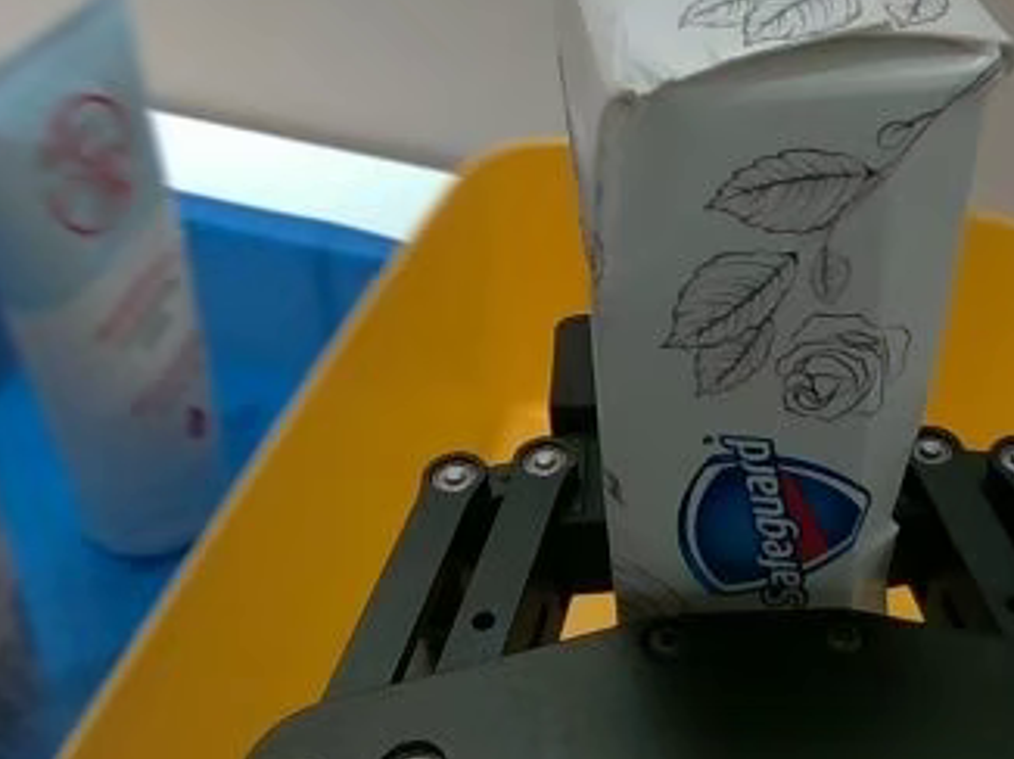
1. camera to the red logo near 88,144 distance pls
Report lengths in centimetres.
About 30.6 cm.
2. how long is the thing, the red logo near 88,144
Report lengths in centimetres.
About 3.6 cm.
